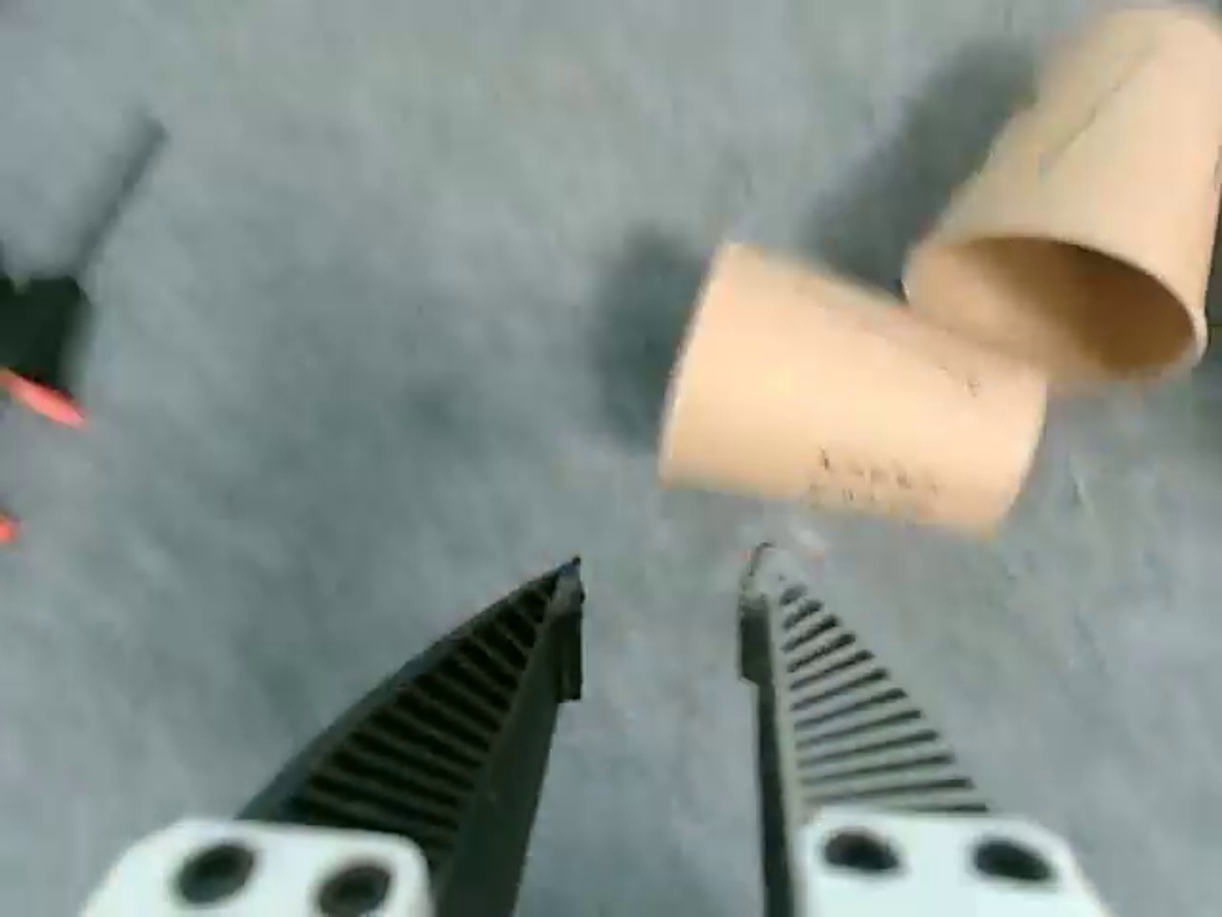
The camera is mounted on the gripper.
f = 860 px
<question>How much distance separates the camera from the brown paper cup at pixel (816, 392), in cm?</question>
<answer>The camera is 20.9 centimetres from the brown paper cup at pixel (816, 392).</answer>
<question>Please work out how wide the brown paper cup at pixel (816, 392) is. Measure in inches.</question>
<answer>Something like 2.2 inches.</answer>
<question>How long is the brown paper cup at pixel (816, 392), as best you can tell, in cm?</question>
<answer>close to 8.8 centimetres</answer>
